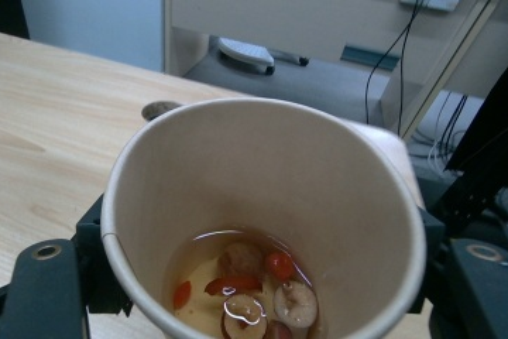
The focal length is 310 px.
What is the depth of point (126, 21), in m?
1.45
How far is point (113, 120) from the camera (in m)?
0.30
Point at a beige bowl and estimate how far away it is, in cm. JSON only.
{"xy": [258, 163], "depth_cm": 11.8}
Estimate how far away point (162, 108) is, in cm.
32.7
